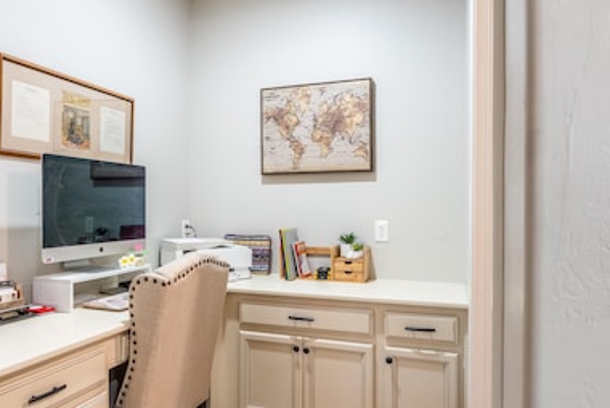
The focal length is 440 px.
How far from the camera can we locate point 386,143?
2622mm

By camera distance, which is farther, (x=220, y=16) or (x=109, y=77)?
(x=220, y=16)

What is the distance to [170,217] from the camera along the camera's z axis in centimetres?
277

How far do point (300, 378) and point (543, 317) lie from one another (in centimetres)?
193

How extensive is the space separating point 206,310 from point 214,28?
197cm

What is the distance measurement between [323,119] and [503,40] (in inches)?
84.1

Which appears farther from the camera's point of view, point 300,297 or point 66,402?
point 300,297

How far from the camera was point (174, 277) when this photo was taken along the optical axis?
5.17 ft

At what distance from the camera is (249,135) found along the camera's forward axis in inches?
112

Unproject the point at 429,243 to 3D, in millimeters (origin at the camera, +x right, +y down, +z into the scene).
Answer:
(685, 222, 2534)

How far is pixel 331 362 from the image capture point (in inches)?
86.5

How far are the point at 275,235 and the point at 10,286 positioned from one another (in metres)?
1.50

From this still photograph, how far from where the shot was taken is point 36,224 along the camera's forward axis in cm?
186

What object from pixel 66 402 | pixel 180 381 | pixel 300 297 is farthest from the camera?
pixel 300 297

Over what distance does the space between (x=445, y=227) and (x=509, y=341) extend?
206 cm

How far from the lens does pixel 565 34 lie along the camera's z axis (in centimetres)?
48

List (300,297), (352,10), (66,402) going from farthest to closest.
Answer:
(352,10) → (300,297) → (66,402)

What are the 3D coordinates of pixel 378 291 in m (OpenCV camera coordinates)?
(0.36, 0.45, 2.27)

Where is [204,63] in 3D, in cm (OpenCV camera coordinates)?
(-69, -94, 297)

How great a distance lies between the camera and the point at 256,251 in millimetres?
2732

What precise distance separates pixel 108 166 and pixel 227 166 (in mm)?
950

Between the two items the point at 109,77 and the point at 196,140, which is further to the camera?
the point at 196,140

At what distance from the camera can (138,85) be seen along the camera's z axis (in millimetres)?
2493
